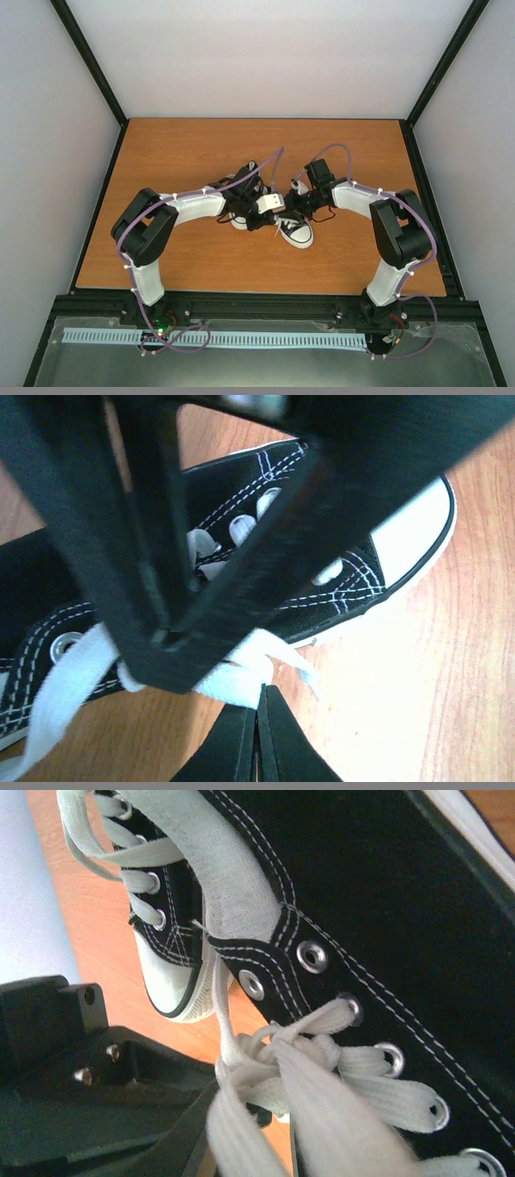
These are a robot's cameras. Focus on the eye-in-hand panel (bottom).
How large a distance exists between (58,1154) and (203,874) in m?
0.092

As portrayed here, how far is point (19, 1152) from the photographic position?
0.085 m

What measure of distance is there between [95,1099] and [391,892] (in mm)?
97

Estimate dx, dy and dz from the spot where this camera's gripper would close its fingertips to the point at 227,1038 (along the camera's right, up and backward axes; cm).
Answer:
(-1.0, 1.7, -0.1)

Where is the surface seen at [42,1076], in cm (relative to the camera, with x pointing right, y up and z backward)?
(-6.6, -2.9, -9.6)

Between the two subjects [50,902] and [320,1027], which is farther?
[50,902]

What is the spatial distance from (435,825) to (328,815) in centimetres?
2.4

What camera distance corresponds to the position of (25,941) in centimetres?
57.3

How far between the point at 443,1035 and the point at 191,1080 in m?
0.092

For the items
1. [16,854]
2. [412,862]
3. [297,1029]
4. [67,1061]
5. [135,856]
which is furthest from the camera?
[16,854]

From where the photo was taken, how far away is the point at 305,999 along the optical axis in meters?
0.095

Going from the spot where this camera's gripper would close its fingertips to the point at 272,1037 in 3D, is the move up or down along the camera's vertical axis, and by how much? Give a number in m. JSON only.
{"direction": "up", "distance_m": 0.018}

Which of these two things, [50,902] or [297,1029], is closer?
[297,1029]

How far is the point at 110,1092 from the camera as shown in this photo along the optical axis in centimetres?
9.6

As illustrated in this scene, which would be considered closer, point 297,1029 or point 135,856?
point 297,1029

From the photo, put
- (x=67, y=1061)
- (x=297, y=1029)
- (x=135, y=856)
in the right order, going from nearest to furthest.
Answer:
(x=297, y=1029), (x=67, y=1061), (x=135, y=856)

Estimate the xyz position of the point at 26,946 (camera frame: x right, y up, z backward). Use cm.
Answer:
(-42.8, 6.7, -57.8)

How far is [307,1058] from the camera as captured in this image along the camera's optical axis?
0.258ft

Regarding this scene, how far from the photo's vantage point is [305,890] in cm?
8.9

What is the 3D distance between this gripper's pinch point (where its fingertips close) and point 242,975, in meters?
0.038

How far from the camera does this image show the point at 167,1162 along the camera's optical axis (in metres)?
0.052

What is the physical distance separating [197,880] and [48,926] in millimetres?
586

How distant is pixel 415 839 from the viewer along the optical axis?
6.5 centimetres

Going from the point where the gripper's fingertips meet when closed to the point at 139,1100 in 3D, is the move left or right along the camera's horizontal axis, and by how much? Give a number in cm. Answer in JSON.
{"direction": "left", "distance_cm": 3.7}

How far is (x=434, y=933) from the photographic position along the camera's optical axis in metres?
0.068

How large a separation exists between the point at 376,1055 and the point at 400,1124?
0.018 m

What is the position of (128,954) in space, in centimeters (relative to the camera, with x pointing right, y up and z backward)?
(-13.7, 3.0, -33.3)
